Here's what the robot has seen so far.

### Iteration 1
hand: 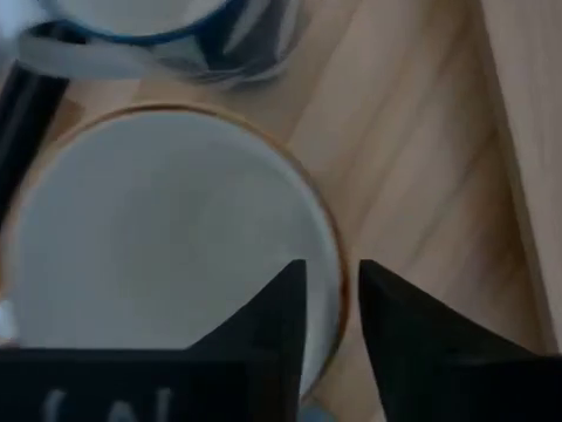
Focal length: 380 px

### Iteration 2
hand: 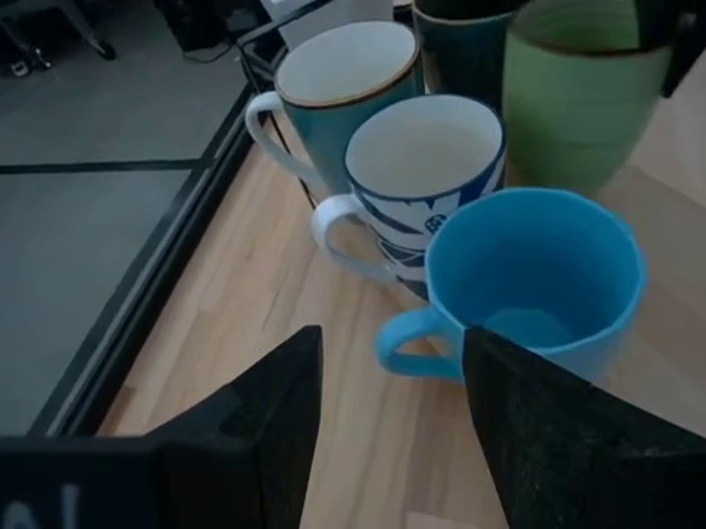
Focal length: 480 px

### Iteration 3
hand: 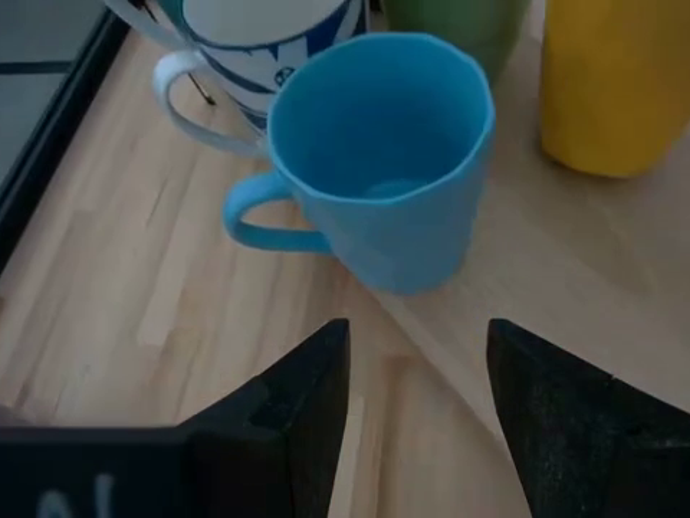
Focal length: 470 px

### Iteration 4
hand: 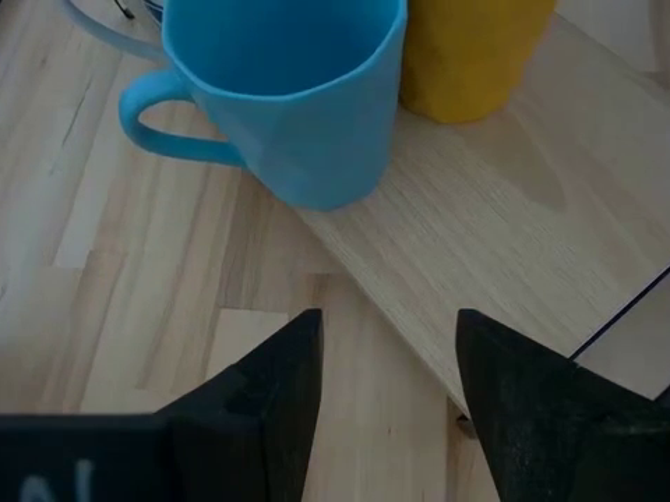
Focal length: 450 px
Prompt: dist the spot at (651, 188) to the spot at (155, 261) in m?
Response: 0.27 metres

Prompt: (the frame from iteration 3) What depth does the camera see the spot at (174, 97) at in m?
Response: 0.42 metres

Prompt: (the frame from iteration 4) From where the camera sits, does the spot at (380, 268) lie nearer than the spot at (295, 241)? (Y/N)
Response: Y

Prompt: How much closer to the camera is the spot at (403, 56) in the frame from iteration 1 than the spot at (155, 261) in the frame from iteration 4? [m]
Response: 0.09 metres

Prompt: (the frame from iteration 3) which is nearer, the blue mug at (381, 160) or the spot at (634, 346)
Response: the spot at (634, 346)

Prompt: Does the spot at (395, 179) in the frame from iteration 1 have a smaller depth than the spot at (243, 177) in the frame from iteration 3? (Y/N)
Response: Y

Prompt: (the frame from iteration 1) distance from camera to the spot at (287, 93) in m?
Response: 0.20 metres

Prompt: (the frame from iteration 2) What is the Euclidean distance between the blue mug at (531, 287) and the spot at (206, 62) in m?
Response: 2.92 metres

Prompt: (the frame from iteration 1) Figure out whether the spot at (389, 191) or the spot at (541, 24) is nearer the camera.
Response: the spot at (541, 24)

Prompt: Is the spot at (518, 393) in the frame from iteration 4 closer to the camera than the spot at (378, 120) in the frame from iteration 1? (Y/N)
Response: Y

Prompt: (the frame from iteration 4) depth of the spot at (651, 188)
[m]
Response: 0.20 metres

